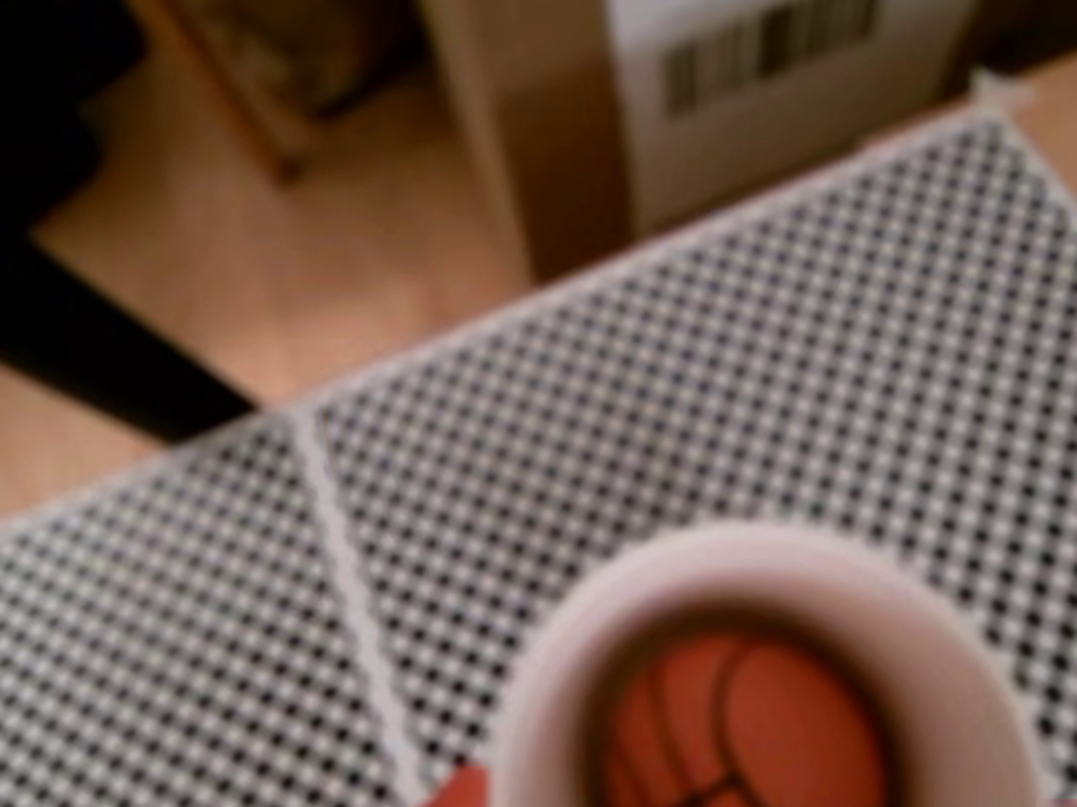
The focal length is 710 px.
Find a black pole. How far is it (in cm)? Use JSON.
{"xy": [15, 306], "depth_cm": 17.0}
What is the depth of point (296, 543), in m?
0.228
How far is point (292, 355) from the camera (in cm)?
74.8
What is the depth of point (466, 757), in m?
0.208
